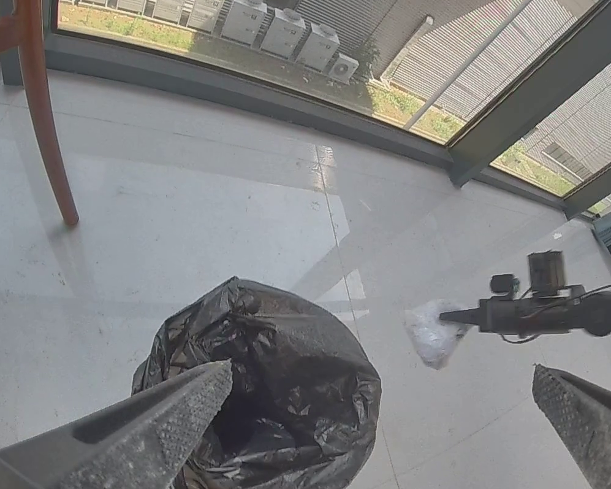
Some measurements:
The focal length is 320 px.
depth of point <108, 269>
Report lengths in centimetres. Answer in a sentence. In this image, the depth of point <108, 269> is roughly 55.0 centimeters.
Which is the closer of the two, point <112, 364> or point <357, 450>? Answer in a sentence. In this photo, of point <112, 364> and point <357, 450>, the one closer to the camera is point <357, 450>.
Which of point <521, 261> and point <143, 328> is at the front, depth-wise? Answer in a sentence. Of point <521, 261> and point <143, 328>, the lower depth value goes to point <143, 328>.
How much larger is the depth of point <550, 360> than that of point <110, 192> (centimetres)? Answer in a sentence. Subtracting the depth of point <110, 192> from that of point <550, 360> gives 40.9 centimeters.
